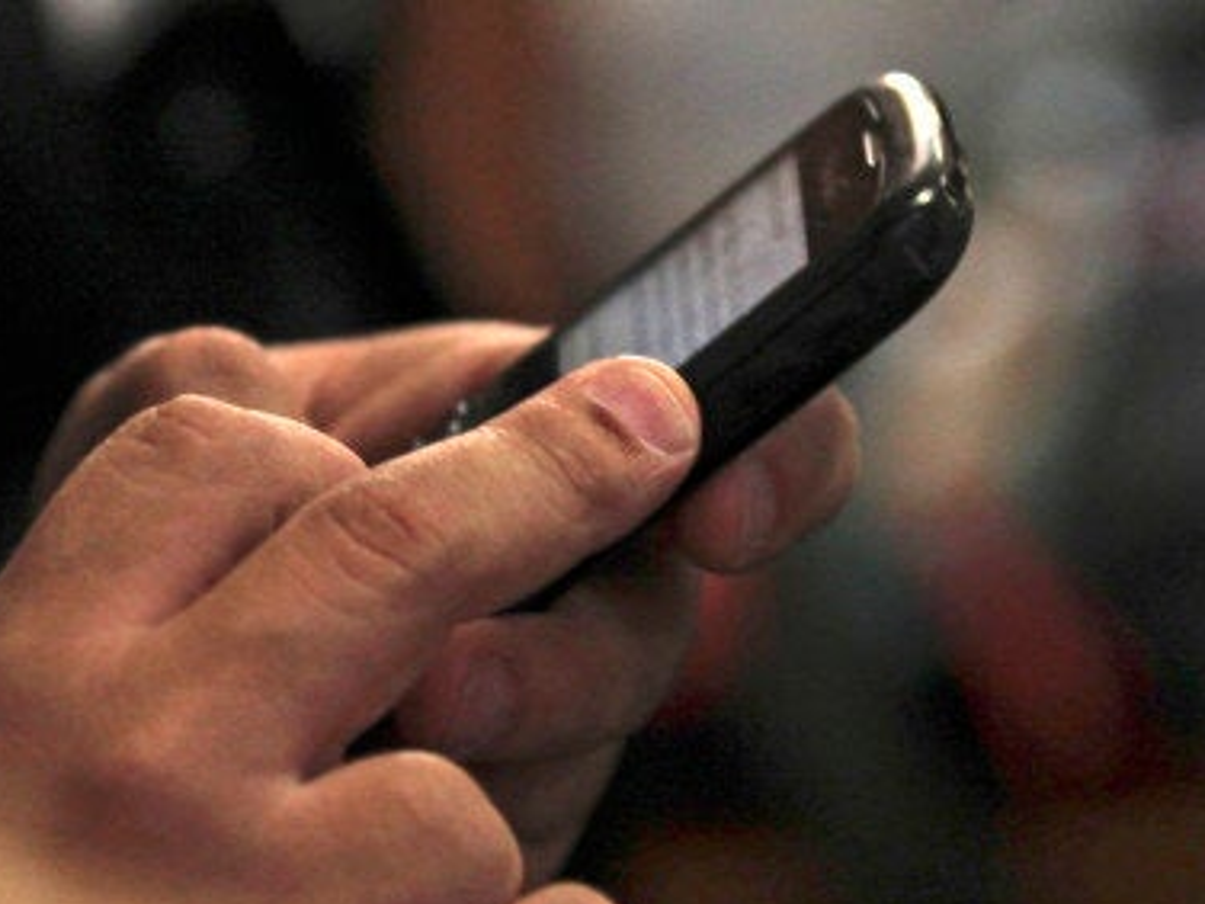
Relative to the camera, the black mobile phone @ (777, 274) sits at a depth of 20.8 inches.
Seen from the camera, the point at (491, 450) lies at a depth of 18.7 inches.
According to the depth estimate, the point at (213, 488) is 18.6 inches from the camera.
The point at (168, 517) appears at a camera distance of 18.5 inches.
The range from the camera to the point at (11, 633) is 18.2 inches.
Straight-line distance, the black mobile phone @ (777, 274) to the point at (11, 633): 5.1 inches.
